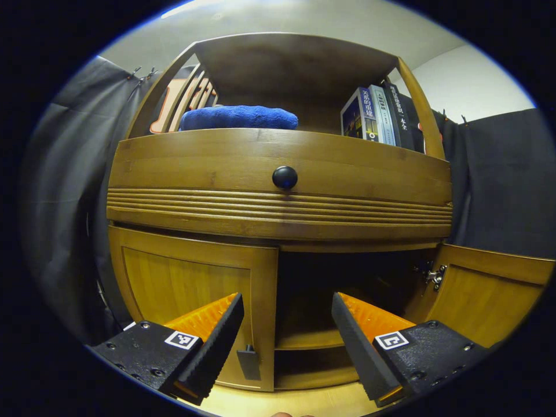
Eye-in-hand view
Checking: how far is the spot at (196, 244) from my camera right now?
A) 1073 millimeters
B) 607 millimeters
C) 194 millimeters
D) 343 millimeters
C) 194 millimeters
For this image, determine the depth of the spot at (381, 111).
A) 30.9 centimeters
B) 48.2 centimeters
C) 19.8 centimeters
A) 30.9 centimeters
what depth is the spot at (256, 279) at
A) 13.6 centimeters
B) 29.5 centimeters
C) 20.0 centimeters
C) 20.0 centimeters
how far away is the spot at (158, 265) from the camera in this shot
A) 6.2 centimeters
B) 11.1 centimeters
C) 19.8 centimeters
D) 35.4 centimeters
C) 19.8 centimeters
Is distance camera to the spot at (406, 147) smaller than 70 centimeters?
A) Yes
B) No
A) Yes
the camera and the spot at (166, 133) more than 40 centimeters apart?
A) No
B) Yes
A) No
